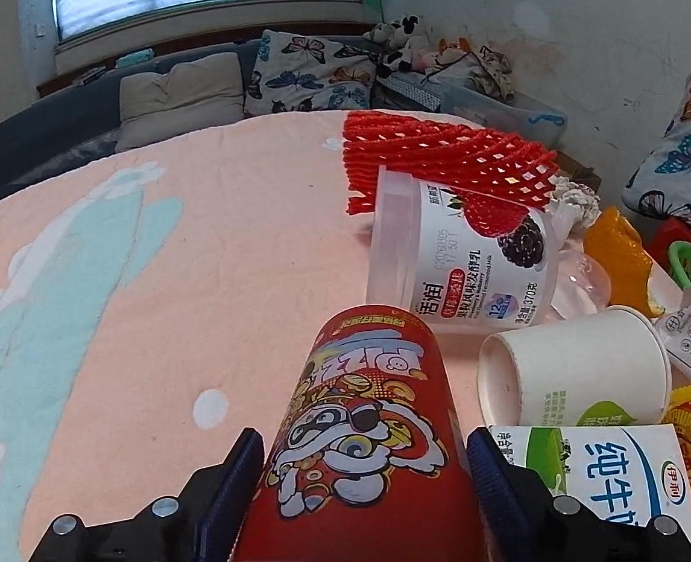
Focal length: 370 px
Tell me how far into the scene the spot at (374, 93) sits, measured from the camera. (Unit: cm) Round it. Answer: 178 centimetres
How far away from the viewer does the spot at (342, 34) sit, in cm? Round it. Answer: 192 centimetres
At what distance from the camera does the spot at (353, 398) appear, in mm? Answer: 103 millimetres
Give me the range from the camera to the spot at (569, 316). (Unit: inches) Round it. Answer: 9 inches
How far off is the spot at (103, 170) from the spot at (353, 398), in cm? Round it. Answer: 50 centimetres
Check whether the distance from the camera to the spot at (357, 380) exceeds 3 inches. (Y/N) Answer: Y
